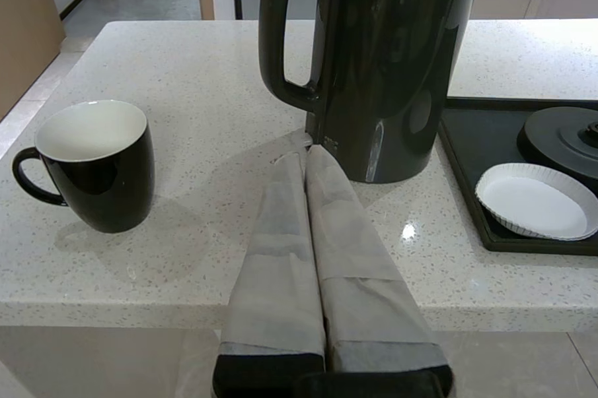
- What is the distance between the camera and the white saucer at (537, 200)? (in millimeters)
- Around 412mm.
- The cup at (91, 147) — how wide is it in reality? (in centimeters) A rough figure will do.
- That'd be about 10cm.
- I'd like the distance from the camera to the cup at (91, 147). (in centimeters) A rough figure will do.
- 35cm, roughly.
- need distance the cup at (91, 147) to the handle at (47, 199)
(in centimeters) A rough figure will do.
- It's about 6cm.
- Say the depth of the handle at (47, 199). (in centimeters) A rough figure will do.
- The depth is 36cm.
